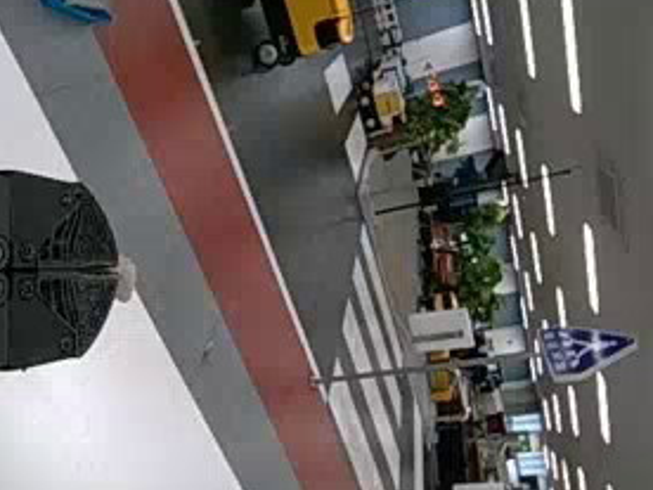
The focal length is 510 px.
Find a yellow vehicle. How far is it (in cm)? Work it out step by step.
Position in the image: (308, 13)
Edges: (270, 26), (351, 12)
Span in pixels = sqrt((351 - 270)^2 + (26 - 12)^2) = 82 px
Real span ≈ 62.2 cm
Depth = focal length * real span / span in pixels = 510 * 62.2 / 82 = 386.9 cm
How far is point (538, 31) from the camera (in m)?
6.807
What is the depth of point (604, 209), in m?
5.446
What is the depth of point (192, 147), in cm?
265.0
